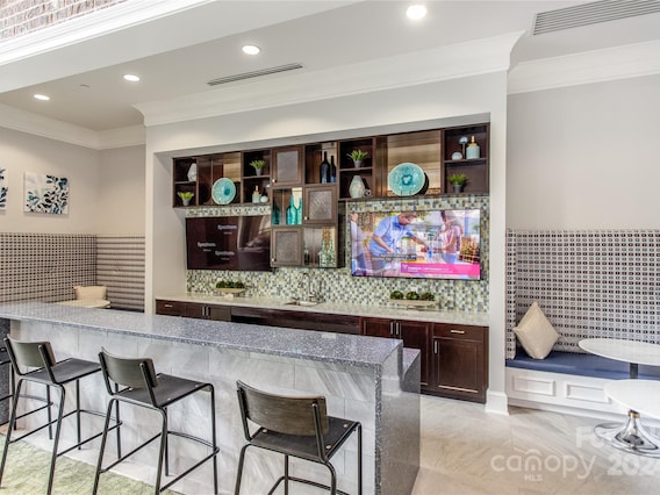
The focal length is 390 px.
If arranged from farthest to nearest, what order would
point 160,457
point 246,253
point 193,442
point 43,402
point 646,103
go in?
point 246,253 → point 646,103 → point 43,402 → point 193,442 → point 160,457

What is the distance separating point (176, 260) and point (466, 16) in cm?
432

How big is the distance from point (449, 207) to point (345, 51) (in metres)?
1.80

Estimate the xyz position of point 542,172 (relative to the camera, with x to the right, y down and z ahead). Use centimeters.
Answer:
(212, -75, 394)

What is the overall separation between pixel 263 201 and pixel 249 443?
3.37 meters

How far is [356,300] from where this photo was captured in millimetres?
4447

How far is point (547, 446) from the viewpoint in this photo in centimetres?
291

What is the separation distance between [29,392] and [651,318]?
5280 mm

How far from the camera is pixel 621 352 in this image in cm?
305

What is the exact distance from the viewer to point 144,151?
578cm

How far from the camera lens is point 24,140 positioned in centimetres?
516

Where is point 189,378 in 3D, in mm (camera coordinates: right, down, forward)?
(-858, 799, 2377)

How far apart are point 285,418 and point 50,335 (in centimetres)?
234

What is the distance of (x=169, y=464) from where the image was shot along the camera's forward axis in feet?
8.06

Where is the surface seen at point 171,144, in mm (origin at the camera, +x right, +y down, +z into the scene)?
(-1967, -1273, 4810)

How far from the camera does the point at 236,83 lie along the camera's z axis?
420cm

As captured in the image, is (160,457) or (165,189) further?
(165,189)

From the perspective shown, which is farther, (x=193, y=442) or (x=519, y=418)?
(x=519, y=418)

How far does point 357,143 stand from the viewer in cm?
425

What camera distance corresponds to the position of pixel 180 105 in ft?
15.2

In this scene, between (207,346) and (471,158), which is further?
(471,158)

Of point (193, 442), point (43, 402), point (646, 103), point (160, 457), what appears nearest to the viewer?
point (160, 457)

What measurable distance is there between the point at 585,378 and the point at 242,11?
12.2 feet
